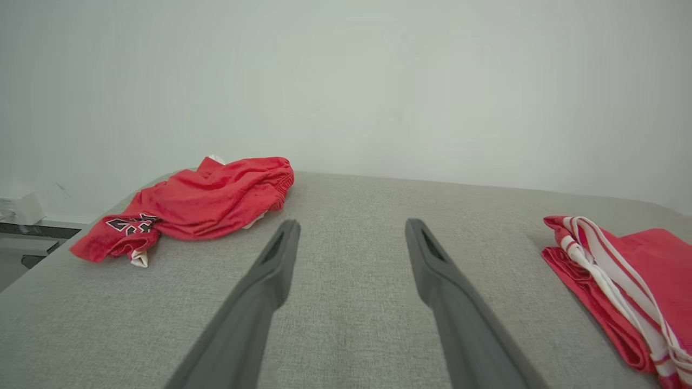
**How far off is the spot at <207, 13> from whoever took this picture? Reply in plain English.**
In this image, the depth of the spot at <207, 13> is roughly 51.4 centimetres.

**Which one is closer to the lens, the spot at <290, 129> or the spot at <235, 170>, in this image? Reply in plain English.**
The spot at <290, 129> and the spot at <235, 170> differ in depth, and the closer of them is the spot at <235, 170>.

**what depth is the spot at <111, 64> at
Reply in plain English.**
The picture puts the spot at <111, 64> at a depth of 55.5 centimetres.

